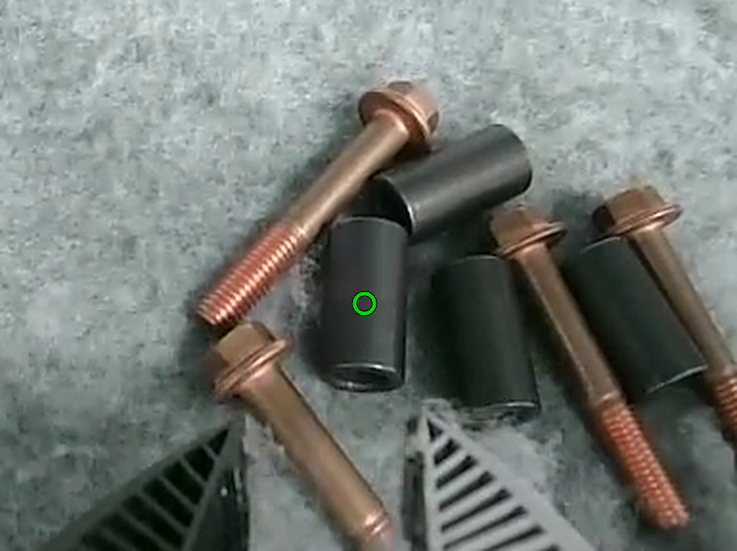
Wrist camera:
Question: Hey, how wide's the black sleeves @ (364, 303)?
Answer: 18 mm

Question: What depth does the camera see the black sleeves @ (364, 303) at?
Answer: 172 mm

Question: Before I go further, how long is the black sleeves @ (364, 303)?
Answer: 36 mm

